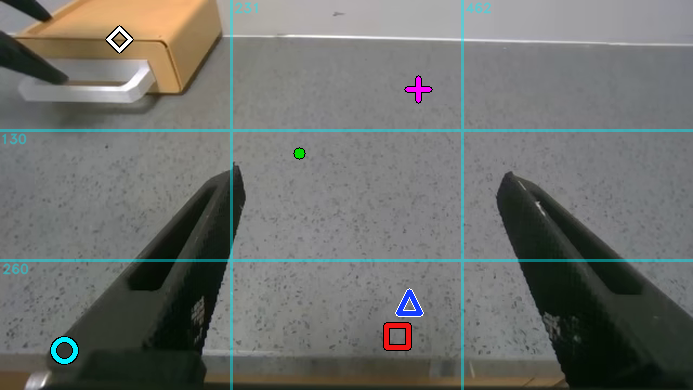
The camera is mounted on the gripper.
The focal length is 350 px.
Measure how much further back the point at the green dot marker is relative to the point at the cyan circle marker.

It's 332 mm farther away.

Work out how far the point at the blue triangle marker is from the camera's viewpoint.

Roughly 268 mm from the viewpoint.

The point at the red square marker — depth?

It's about 249 mm away.

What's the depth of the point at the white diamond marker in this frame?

Estimated at 439 mm.

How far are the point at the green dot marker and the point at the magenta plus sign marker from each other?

About 209 mm.

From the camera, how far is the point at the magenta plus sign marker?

I'd estimate 491 mm.

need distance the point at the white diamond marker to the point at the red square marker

Close to 478 mm.

